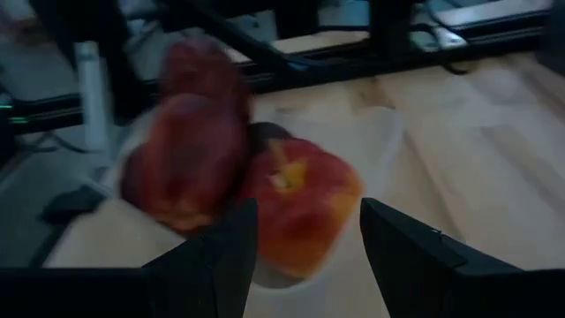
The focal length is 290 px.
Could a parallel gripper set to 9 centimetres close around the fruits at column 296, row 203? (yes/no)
Yes
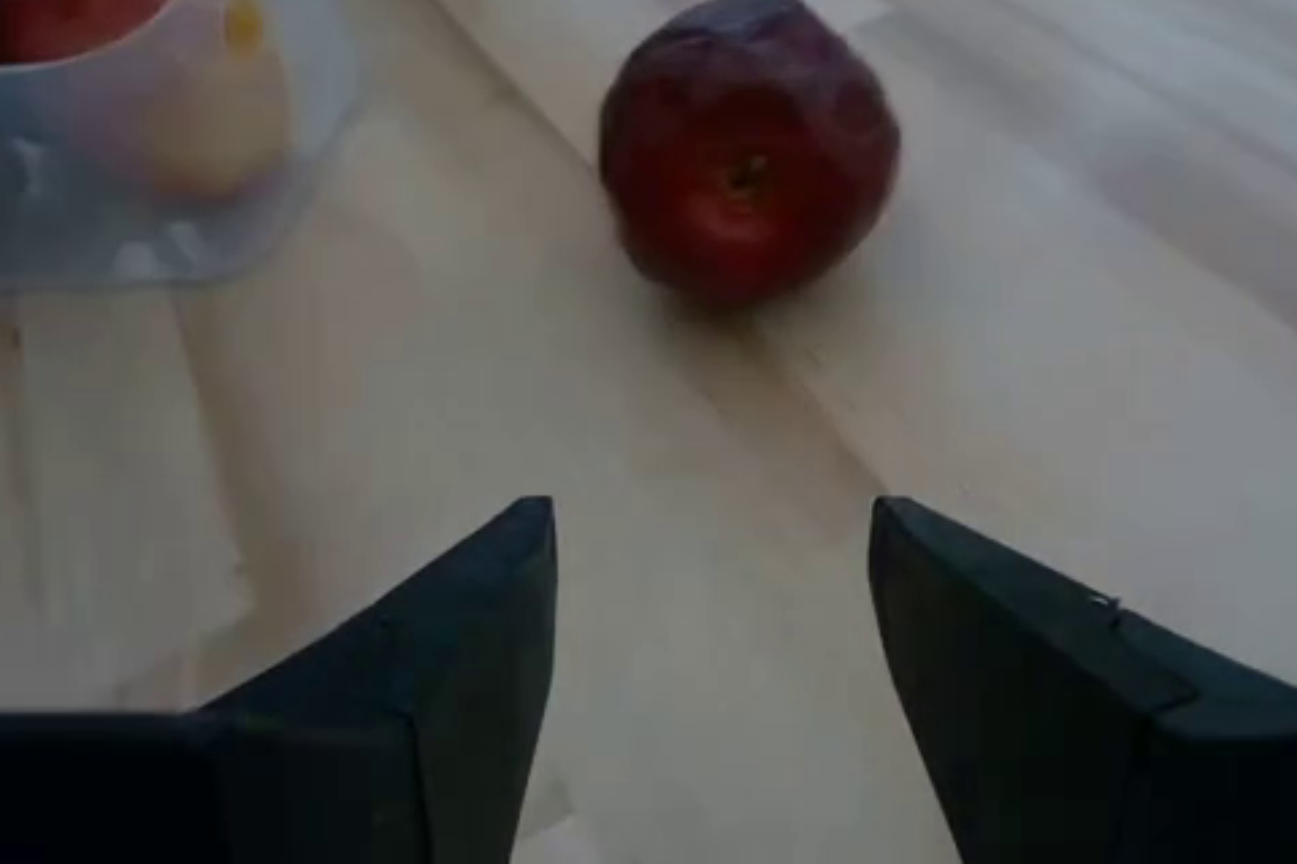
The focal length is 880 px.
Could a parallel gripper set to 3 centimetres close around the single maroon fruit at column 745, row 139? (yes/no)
No
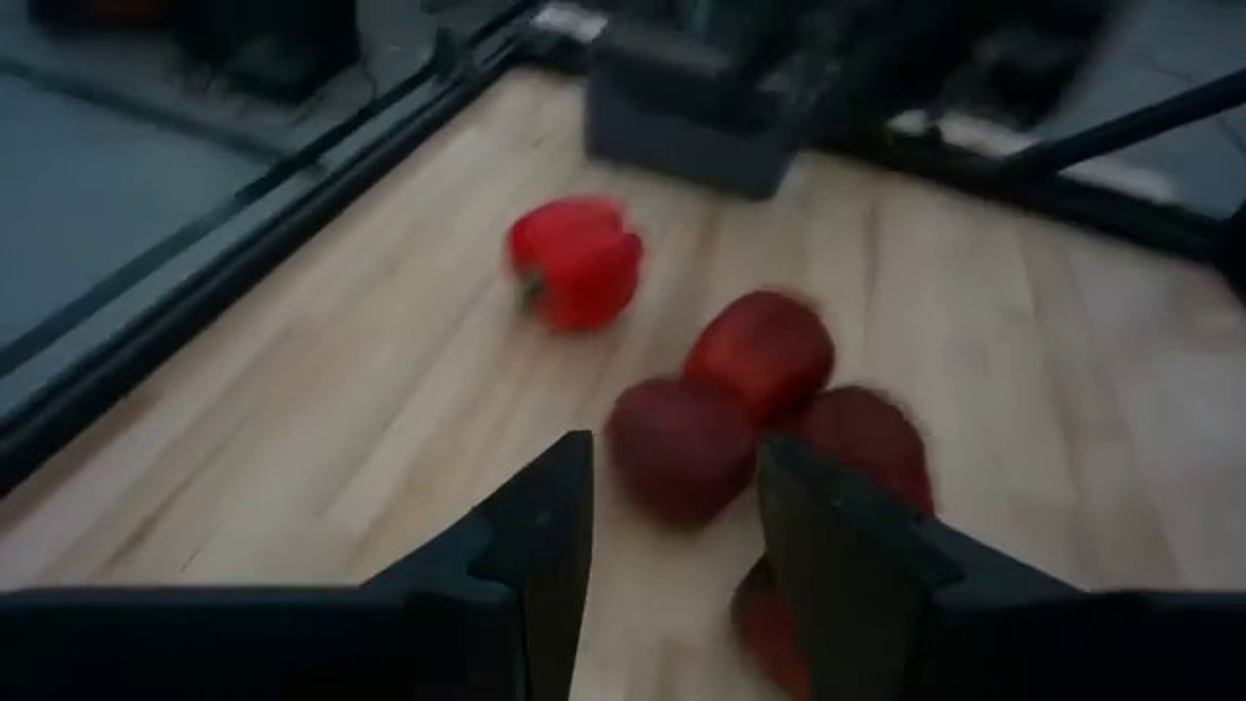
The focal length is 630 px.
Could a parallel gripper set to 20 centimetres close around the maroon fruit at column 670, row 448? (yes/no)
Yes
